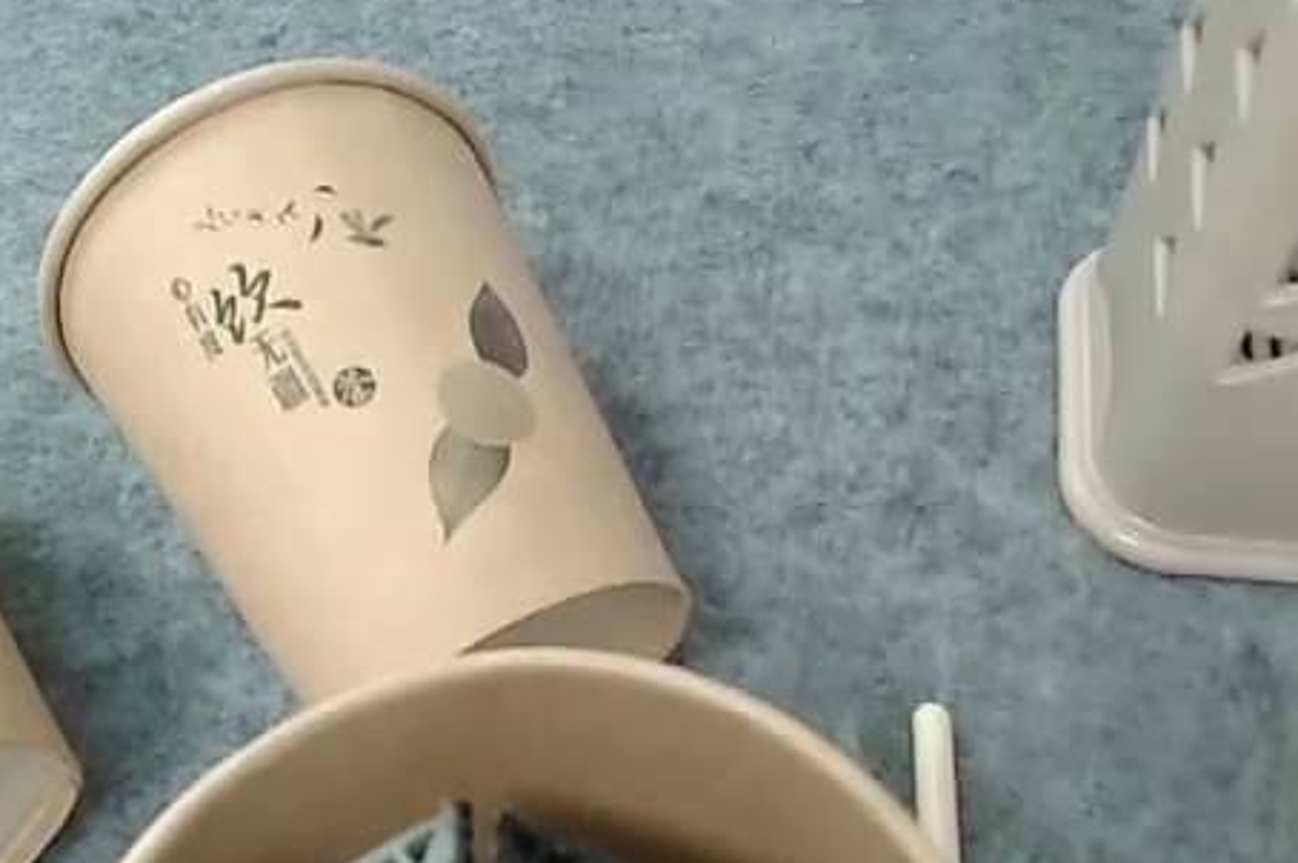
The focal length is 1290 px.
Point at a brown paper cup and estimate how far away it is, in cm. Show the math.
Location: (290, 292)
Edge pixels: (168, 493), (552, 317)
Size in pixels = sqrt((552 - 168)^2 + (493 - 317)^2) = 422 px
Real size ≈ 5.9 cm
Depth = focal length * real size / size in pixels = 1290 * 5.9 / 422 = 18.0 cm
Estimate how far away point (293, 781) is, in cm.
11.7
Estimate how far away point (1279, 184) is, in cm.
15.4
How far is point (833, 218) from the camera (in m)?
0.260
